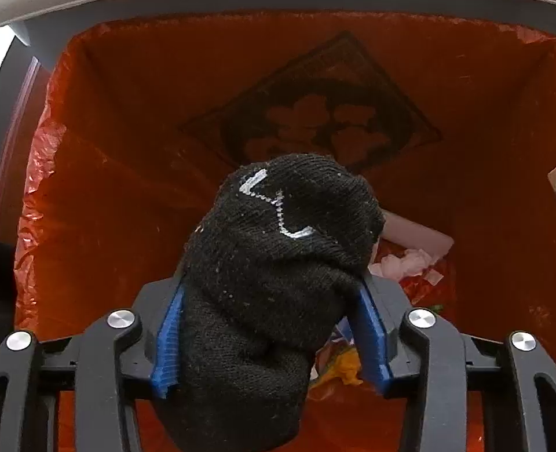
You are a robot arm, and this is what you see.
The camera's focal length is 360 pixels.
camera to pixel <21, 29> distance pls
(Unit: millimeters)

175 mm

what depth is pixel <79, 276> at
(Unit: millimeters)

168 mm

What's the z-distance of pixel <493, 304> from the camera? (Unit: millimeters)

330 mm

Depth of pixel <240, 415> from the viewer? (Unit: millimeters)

85 mm

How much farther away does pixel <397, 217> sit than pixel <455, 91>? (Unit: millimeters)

185 mm

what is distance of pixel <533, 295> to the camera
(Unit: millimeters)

258 mm

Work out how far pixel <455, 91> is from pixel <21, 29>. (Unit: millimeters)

333 mm

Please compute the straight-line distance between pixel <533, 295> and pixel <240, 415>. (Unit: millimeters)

294 mm

